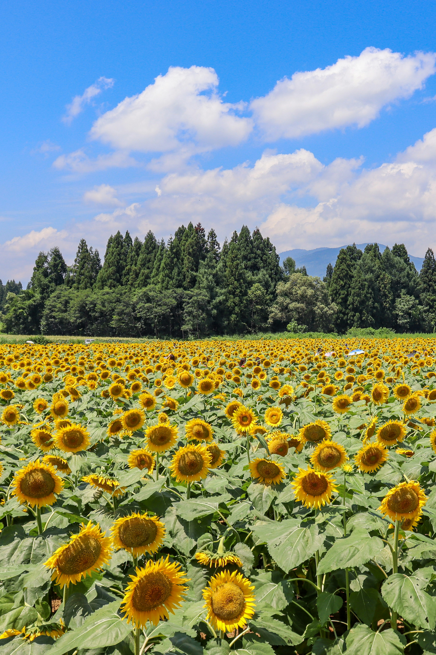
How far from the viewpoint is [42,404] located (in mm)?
5156

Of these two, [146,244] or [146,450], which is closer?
[146,450]

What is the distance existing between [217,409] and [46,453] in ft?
6.88

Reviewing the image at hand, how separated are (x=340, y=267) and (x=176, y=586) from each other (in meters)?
59.7

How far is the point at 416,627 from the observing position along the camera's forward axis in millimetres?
1927

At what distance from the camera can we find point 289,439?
300cm

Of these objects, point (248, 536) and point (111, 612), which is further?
point (248, 536)

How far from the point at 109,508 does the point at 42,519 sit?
422 millimetres

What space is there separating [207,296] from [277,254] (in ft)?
60.9

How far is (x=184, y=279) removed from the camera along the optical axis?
185 ft

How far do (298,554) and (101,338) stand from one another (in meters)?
41.9

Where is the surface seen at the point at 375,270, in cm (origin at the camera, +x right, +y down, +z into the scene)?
(2339, -841, 6394)

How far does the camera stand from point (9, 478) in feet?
10.2

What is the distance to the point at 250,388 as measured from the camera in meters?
6.35

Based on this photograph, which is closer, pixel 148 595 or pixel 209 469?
pixel 148 595

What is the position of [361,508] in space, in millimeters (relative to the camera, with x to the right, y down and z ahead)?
(808, 1015, 2422)

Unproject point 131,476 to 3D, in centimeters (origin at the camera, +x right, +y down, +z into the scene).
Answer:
(-49, 85, 245)

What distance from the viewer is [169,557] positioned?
7.66 feet

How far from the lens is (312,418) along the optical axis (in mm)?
3697

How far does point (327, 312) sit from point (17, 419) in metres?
52.4

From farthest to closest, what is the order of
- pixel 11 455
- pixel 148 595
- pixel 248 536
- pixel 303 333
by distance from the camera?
pixel 303 333
pixel 11 455
pixel 248 536
pixel 148 595

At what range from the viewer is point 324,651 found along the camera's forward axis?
1.87m

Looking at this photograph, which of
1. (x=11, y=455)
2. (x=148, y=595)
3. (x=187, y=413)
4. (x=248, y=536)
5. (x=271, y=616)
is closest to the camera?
(x=148, y=595)
